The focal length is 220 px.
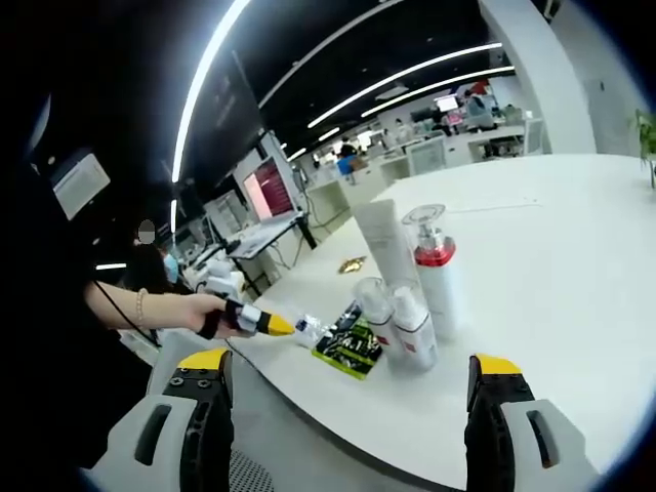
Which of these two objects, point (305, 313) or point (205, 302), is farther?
point (305, 313)

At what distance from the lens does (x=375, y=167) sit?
263.3cm

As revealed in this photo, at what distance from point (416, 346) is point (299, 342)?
237 millimetres

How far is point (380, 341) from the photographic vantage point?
0.23 m

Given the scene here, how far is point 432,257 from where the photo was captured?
190 millimetres

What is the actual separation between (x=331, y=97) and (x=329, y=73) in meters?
1.01

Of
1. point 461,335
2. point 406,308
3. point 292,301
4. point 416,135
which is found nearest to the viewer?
point 406,308

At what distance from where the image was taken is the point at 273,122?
3977mm

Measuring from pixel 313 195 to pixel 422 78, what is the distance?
154.09 inches

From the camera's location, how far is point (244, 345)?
0.43 metres

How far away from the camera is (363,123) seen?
4.66 metres

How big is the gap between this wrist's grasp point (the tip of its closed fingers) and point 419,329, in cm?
8.4

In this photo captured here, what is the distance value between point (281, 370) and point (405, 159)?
8.574 ft

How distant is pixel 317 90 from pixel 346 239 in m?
4.22

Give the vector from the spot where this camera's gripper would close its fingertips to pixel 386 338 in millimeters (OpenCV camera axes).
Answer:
(38, 34, 93)

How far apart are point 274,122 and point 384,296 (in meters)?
5.12

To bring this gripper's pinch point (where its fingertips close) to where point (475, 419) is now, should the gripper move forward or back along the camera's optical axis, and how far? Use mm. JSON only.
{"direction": "back", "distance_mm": 72}

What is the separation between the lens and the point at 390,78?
346.1 cm

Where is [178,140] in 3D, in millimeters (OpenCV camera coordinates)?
(-2308, -1645, 2097)

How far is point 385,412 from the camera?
0.19 m

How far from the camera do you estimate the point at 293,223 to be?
752 mm

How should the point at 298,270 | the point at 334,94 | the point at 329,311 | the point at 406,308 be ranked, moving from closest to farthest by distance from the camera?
the point at 406,308 < the point at 329,311 < the point at 298,270 < the point at 334,94

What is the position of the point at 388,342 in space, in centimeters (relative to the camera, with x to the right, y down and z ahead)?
(5.3, 9.5, 22.3)

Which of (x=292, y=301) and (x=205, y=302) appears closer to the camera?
(x=205, y=302)

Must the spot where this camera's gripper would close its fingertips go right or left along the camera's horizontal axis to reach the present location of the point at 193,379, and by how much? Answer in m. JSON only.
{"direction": "left", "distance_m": 0.076}

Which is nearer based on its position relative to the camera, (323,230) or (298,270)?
(298,270)

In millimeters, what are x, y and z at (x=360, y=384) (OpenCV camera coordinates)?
(24, 162, 240)
